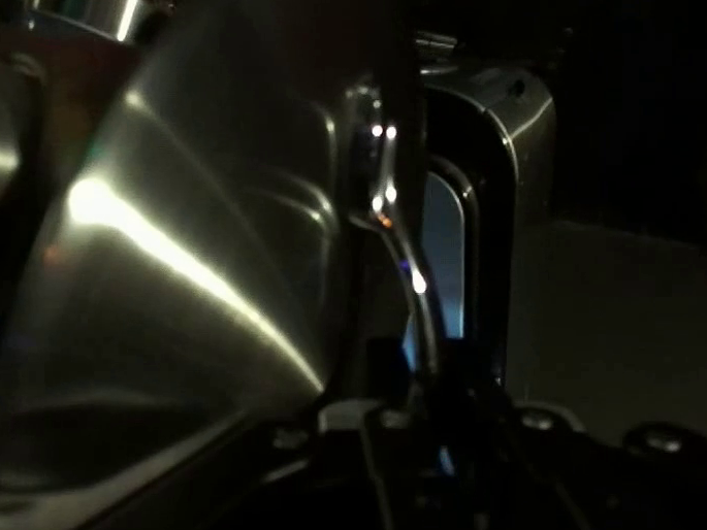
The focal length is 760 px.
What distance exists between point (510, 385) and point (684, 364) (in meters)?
0.299

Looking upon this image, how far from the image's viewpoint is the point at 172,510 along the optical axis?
0.325 ft

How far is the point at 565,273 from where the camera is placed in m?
0.791

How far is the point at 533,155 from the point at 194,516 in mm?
329

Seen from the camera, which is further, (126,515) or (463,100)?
(463,100)

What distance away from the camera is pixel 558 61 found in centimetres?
116.8

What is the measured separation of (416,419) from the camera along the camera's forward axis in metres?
0.129

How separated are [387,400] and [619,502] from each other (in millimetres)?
50

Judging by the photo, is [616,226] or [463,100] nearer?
[463,100]

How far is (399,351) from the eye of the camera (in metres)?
0.159

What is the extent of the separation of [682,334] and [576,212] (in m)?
0.315

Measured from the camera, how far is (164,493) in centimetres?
10.3

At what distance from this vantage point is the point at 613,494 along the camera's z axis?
0.336 feet

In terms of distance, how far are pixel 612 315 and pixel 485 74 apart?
14.60 inches

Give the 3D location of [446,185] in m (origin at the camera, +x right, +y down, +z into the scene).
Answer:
(0.040, -0.035, 0.339)

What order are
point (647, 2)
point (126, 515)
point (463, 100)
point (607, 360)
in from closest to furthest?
point (126, 515)
point (463, 100)
point (607, 360)
point (647, 2)

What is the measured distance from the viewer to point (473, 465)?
5.54 inches

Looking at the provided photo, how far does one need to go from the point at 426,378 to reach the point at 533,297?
0.961 ft

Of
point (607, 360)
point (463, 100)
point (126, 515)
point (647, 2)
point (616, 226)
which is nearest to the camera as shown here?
point (126, 515)

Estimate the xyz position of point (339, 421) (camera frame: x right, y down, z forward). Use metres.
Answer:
(-0.003, 0.028, 0.134)

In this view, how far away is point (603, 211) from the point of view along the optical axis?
98.1cm

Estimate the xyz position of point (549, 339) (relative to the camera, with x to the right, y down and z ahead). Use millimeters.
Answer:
(163, 64, 654)

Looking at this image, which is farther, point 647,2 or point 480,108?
point 647,2
